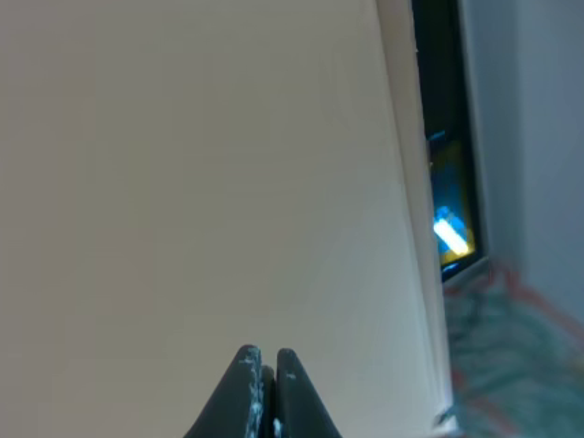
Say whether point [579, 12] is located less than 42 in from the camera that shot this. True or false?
false
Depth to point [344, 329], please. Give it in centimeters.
65.1 cm
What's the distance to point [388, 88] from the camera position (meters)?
0.523 m
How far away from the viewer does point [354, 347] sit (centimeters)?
68.0 cm
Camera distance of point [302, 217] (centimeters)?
52.4 cm
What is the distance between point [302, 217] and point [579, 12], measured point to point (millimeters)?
1966 mm
